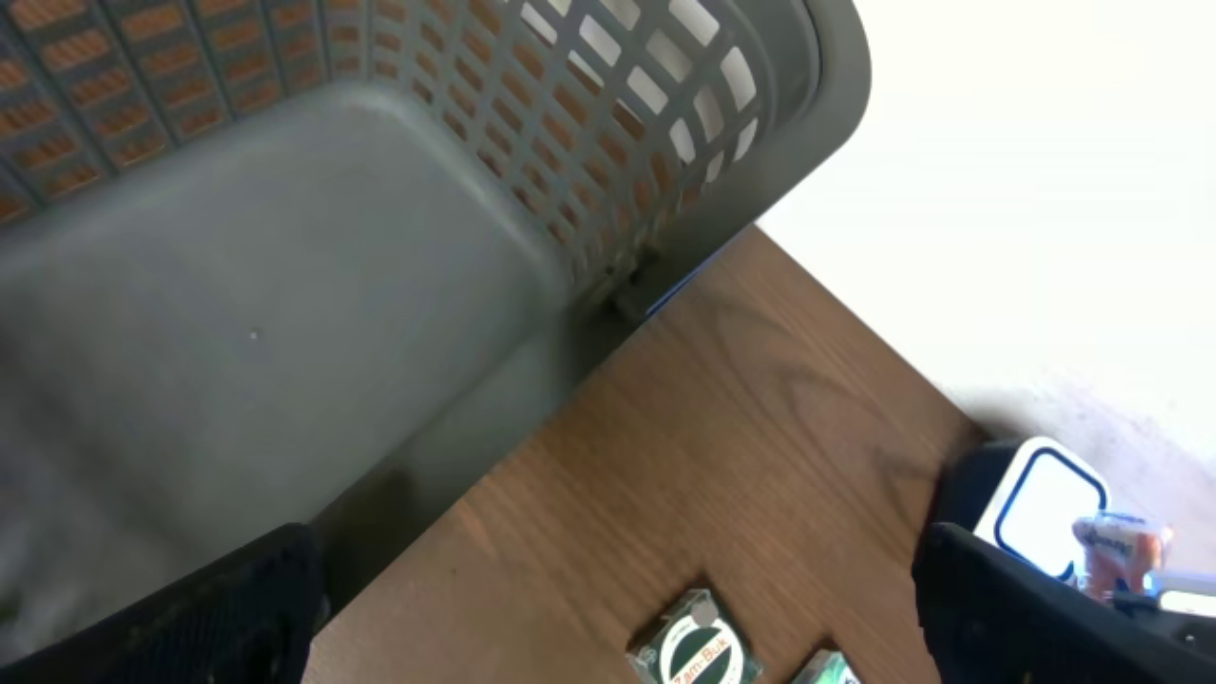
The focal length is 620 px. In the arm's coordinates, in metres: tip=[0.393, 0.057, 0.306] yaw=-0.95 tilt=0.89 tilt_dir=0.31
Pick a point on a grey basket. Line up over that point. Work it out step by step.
Grey basket: at (365, 202)
Where the gripper would land: (423, 580)
Offset right in the picture ≈ -0.065 m
Offset up in the picture ≈ 0.224 m
Picture right, in the arm's axes = (cos(yaw), sin(yaw)) = (cos(-0.95), sin(-0.95)) = (0.582, -0.813)
Picture up, in the arm's axes = (-sin(yaw), cos(yaw)) = (0.813, 0.582)
Move = offset right × picture right + offset up × picture up = -0.065 × (0.582, -0.813) + 0.224 × (0.813, 0.582) = (0.144, 0.183) m
Goal = tip + move = (0.393, 0.057) + (0.144, 0.183) = (0.537, 0.240) m
Distance to move = √(0.144² + 0.183²) = 0.233 m
Lined up before the move (within 0.02 m)? 0.233 ≥ 0.02, so no
